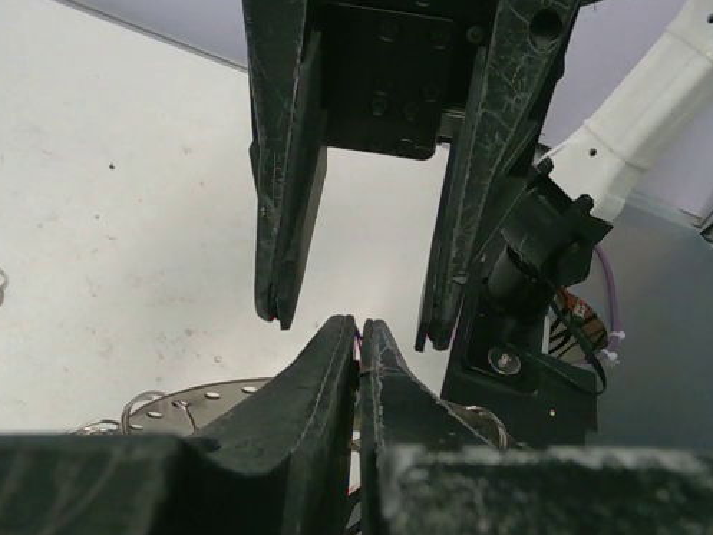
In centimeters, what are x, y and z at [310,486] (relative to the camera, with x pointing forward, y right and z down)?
(6.9, -0.5, 2.4)

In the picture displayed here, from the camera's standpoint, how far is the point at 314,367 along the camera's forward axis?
0.107 m

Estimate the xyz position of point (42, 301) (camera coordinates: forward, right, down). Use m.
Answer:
(0.489, -0.243, 0.027)

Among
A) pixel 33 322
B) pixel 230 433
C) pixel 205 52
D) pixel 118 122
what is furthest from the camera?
pixel 205 52

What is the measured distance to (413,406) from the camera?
90 mm

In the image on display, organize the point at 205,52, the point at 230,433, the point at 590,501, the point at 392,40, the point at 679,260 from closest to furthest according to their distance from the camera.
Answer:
the point at 590,501
the point at 230,433
the point at 392,40
the point at 679,260
the point at 205,52

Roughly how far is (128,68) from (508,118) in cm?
68.7

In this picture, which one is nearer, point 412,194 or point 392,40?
point 392,40

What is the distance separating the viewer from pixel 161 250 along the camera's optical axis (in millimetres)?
552

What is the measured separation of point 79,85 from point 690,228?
75.8cm

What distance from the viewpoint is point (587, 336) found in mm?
598

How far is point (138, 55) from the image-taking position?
0.756m

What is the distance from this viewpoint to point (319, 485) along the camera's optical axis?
75mm

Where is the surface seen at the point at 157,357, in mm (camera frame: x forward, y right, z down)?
(479, -151, 69)

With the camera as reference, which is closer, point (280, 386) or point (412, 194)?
point (280, 386)

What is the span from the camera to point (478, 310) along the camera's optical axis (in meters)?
0.576

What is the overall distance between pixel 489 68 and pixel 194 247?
1.495 feet

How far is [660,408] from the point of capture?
561 millimetres

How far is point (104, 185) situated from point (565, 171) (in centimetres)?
41.7

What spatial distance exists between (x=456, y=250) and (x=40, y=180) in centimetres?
53.7

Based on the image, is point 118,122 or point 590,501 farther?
point 118,122

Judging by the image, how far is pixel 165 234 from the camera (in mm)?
566

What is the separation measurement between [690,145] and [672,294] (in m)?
0.202
